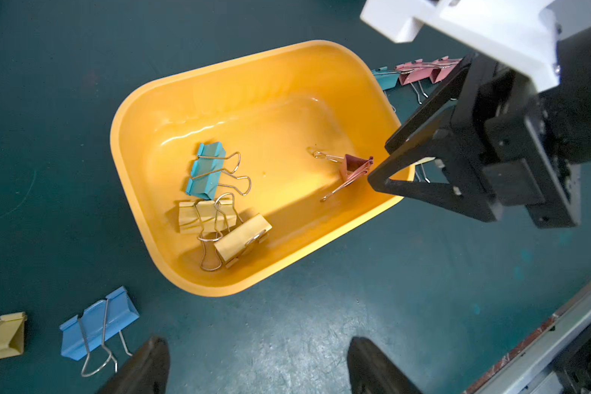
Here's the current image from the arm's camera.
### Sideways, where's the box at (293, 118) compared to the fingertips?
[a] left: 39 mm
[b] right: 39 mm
[b]

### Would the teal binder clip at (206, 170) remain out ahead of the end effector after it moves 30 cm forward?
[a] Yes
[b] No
[b]

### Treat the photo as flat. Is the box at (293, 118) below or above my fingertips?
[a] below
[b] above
[b]

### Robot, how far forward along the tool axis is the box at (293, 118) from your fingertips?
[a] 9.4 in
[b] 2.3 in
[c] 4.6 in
[a]

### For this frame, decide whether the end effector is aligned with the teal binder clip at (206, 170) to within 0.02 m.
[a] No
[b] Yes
[a]

